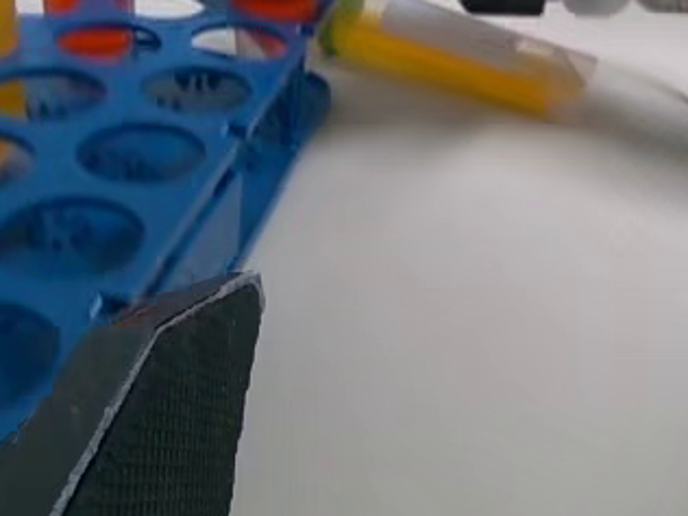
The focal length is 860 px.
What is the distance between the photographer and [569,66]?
0.34 metres

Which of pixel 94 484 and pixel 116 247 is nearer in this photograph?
pixel 94 484

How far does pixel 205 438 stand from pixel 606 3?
26.2 cm

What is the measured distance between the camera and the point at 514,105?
34.7 cm

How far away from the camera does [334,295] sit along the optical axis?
245mm

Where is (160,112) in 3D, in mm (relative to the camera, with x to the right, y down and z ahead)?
(-46, -37, 224)

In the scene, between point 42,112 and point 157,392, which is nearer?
point 157,392

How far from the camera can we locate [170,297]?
93 millimetres

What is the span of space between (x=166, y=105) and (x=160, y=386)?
16.7 centimetres

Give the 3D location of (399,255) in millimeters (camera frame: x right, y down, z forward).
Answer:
(17, -1, 262)

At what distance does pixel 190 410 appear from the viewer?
0.08 m

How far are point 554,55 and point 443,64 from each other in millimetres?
46

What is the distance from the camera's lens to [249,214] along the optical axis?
0.26 meters

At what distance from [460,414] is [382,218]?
8.3cm

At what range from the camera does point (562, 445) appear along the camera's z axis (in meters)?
0.21

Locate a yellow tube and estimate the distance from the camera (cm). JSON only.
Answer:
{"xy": [447, 62], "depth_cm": 35.0}

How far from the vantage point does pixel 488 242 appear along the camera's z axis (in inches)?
10.66

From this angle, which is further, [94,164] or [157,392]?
[94,164]
